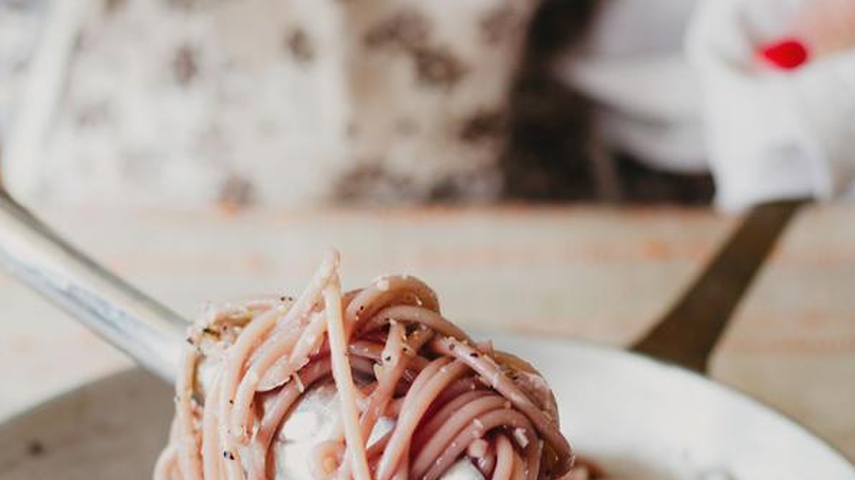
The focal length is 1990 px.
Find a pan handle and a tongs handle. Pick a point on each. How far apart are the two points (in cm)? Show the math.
Pan handle: pixel (717, 289), depth ≈ 62.8 cm
Tongs handle: pixel (58, 268), depth ≈ 52.0 cm
Offset in the image plane ≈ 18.3 cm
Depth offset = 62.8 - 52.0 = 10.8 cm
Total distance = sqrt(offset in the image plane^2 + depth offset^2) = sqrt(18.3^2 + 10.8^2) = 21.2 cm
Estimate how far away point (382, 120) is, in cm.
78.7
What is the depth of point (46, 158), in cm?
79.9
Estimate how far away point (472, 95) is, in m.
0.785
